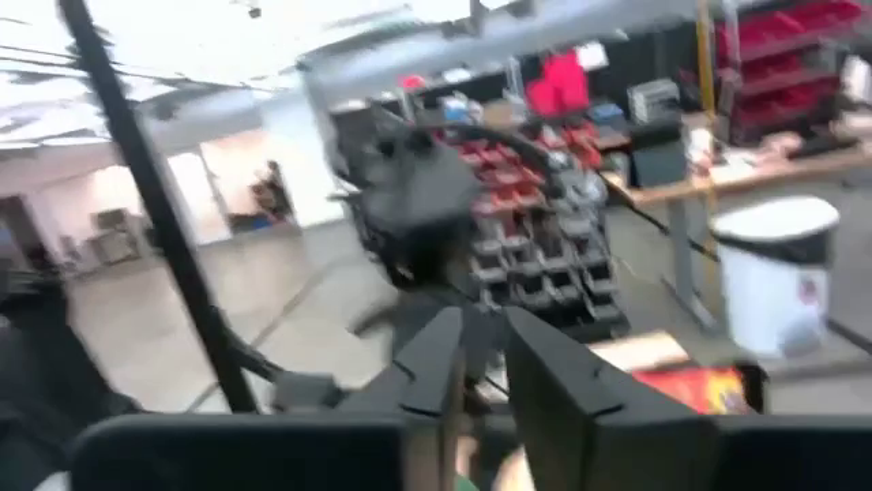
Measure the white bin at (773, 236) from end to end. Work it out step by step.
Physical size ≈ 68.8 cm
Endpoints: (771, 201), (797, 352)
Size in the image = sqrt((797 - 771)^2 + (352 - 201)^2) = 153 px
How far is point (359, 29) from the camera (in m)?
4.644
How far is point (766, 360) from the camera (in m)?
1.948
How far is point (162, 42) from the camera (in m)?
3.829
